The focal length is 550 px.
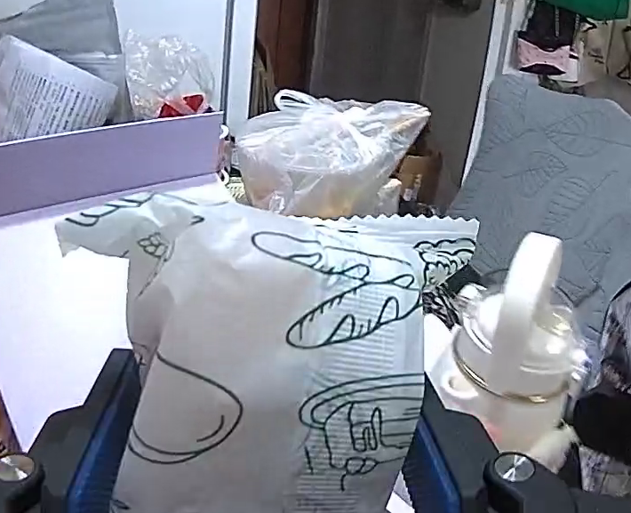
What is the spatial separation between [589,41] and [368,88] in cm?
159.3

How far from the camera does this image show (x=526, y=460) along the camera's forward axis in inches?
3.23

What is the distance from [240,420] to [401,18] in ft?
9.835

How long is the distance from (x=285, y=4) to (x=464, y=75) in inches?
78.84

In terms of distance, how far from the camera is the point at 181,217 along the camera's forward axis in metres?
0.085

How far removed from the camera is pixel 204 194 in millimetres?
432

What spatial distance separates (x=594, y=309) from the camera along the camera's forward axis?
57.5 centimetres

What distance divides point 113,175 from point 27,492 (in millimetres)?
353

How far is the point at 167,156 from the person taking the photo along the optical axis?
0.414m

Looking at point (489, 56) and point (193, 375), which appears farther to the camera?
point (489, 56)

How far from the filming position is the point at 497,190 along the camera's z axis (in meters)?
0.948

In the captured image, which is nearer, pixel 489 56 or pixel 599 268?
pixel 599 268

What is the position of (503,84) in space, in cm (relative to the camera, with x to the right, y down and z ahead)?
(36.3, -31.9, 95.8)

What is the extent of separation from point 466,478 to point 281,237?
0.163ft

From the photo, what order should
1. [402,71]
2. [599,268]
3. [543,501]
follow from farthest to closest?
1. [402,71]
2. [599,268]
3. [543,501]

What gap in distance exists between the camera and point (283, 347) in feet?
0.267

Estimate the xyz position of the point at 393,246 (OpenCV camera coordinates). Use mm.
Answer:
(14, -2, 95)

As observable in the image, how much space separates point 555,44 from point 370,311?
2025 mm

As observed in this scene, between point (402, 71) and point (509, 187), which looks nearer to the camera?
point (509, 187)

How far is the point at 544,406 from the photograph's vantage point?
30.3 centimetres

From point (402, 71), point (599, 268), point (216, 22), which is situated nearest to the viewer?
point (599, 268)

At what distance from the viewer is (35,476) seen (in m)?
0.072

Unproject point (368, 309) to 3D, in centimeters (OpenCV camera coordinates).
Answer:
(0.8, 0.9, 8.7)
